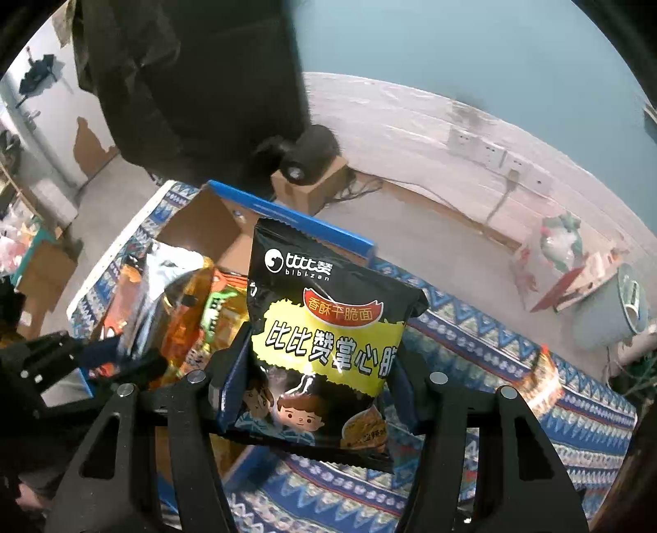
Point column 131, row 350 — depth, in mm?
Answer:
approximately 136 mm
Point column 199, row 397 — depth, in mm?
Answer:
approximately 68 mm
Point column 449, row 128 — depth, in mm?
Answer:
approximately 565 mm
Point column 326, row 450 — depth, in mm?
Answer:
approximately 82 mm
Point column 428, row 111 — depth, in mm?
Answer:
approximately 564 mm
